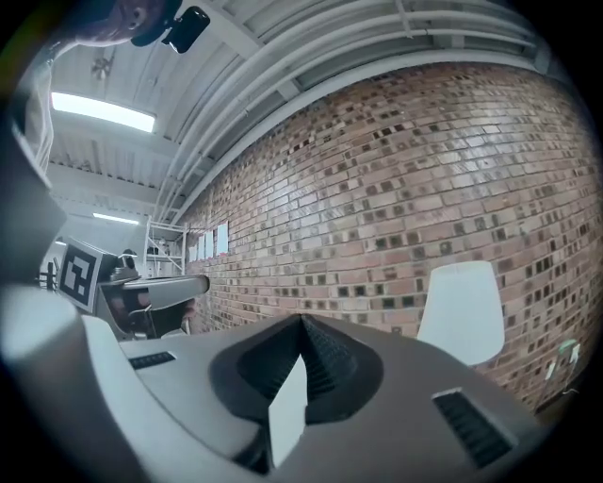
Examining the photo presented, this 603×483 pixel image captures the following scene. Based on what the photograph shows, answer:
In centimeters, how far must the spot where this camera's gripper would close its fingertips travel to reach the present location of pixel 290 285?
64.9

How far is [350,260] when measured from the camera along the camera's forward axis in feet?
1.907

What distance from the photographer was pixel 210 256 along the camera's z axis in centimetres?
125.8

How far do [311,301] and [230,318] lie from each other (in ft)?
2.560

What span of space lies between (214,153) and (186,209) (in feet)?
4.194

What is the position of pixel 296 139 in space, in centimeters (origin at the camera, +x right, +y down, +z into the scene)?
(-3.4, -67.9, 83.7)

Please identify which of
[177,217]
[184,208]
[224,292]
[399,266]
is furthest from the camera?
[177,217]

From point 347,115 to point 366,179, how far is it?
466mm

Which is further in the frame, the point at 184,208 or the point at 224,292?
the point at 184,208

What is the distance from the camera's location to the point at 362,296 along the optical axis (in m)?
0.533

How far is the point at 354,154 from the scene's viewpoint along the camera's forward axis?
615 millimetres

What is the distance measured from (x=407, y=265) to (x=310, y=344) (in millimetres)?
540

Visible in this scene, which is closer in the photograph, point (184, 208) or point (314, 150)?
point (314, 150)

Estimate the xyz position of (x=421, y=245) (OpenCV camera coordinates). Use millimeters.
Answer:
(447, 21, 436)

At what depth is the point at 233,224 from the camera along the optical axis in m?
1.086

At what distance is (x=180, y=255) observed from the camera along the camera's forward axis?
2.033m

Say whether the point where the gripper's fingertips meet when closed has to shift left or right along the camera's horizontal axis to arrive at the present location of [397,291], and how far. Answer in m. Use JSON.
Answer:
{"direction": "right", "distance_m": 0.372}

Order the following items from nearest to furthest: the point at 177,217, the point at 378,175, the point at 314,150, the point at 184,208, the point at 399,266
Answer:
the point at 399,266, the point at 378,175, the point at 314,150, the point at 184,208, the point at 177,217

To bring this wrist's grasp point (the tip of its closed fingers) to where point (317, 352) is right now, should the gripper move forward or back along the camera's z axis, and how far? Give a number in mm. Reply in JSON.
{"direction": "back", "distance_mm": 28}

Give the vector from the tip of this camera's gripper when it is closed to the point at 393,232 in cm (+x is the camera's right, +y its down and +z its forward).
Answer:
(36.7, -8.3, 39.3)

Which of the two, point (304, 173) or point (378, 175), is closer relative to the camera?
point (378, 175)

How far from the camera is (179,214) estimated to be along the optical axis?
2397mm

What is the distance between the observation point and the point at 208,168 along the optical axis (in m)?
1.631

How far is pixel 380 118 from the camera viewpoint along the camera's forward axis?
1.799 ft

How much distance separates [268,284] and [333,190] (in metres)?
0.635

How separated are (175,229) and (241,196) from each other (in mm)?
1600

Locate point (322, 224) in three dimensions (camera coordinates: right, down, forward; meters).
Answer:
(0.102, -0.073, 0.671)
